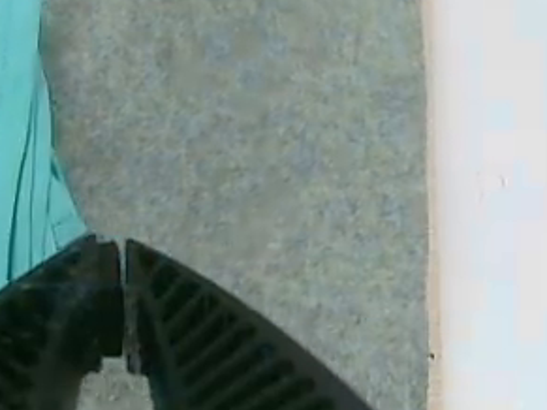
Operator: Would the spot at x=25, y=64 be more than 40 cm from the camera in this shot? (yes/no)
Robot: No.
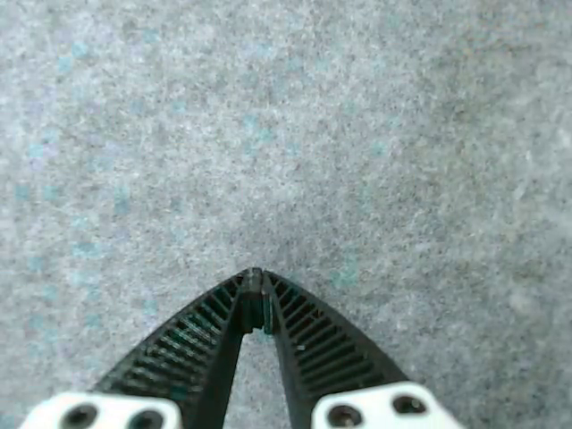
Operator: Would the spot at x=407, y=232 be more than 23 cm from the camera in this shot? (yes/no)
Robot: No.
